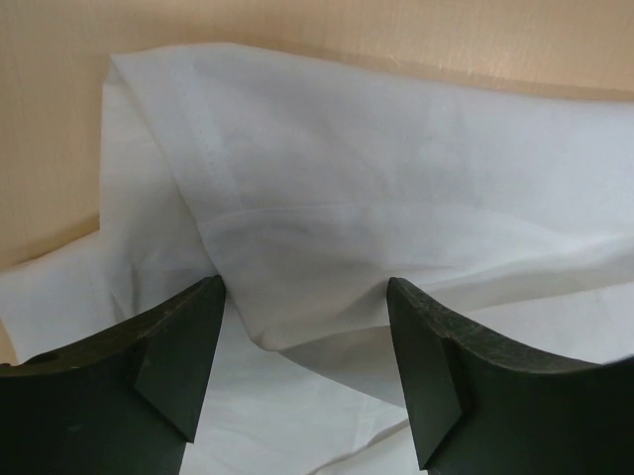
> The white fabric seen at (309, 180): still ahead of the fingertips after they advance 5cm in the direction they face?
no
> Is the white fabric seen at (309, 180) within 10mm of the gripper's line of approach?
no
